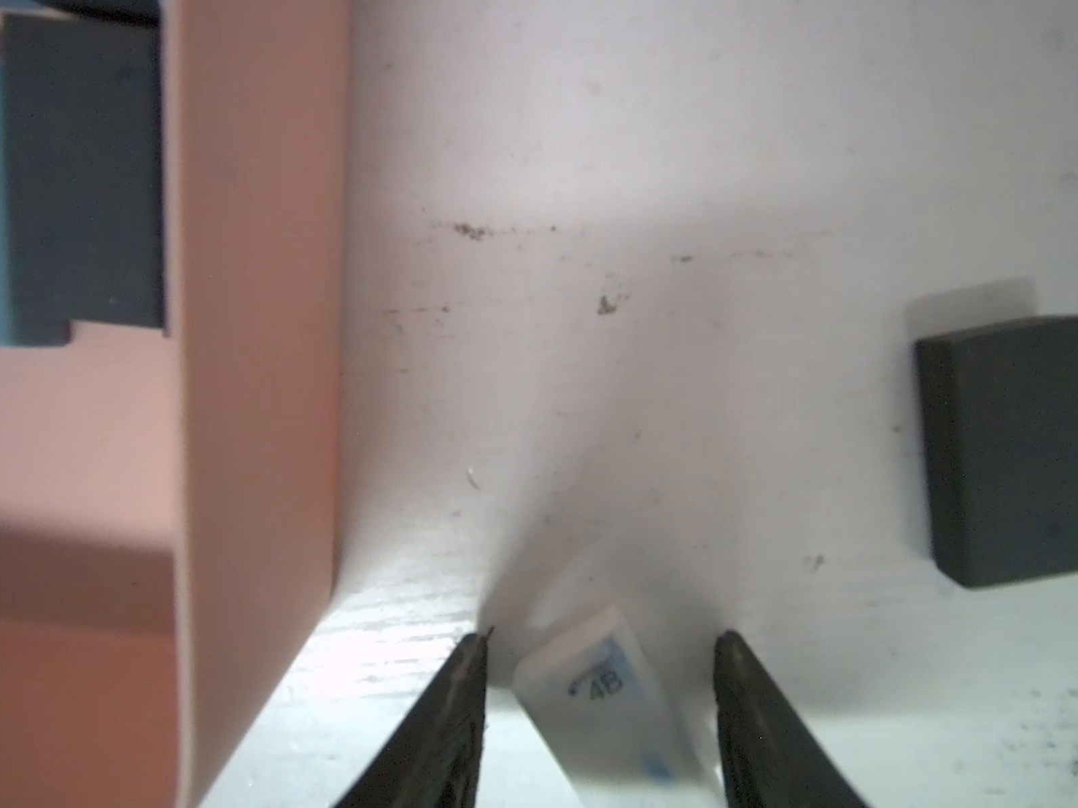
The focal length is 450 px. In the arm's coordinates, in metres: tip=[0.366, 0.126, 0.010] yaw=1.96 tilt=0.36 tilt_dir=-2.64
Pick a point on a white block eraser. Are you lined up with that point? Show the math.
White block eraser: at (599, 700)
Spot straight below the gripper: (603, 659)
Error right in the image: about 0.000 m
Error up in the image: about -0.005 m
Image right, in the arm's axes = (cos(yaw), sin(yaw)) = (cos(1.96), sin(1.96)) = (-0.379, 0.925)
Image up, in the arm's axes = (-sin(yaw), cos(yaw)) = (-0.925, -0.379)
Move = error right * image right + error up * image up = 0.000 * (-0.379, 0.925) + (-0.005) * (-0.925, -0.379) = (0.005, 0.002) m
Goal = tip + move = (0.366, 0.126) + (0.005, 0.002) = (0.371, 0.128) m
Length of the move = sqrt(0.005^2 + 0.002^2) = 0.005 m
Lined up (within 0.02 m)? 0.005 < 0.02, so yes
